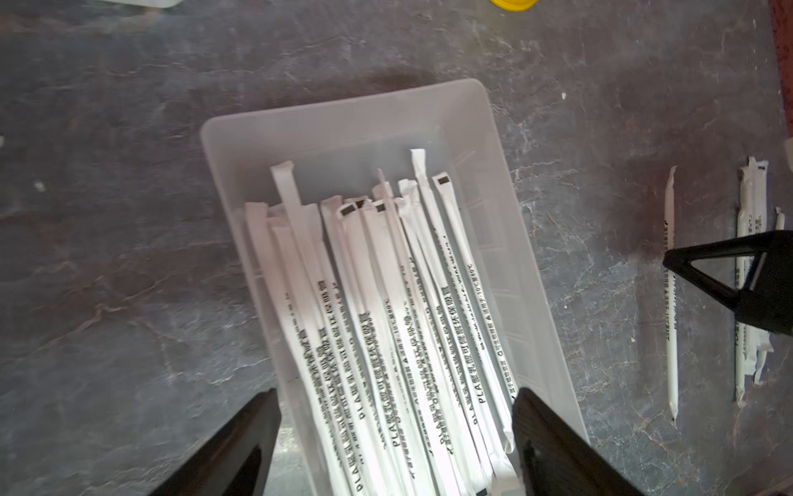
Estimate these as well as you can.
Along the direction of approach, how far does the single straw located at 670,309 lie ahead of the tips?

around 18.5 cm

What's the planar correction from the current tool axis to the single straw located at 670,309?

right 31.1 cm and down 11.2 cm

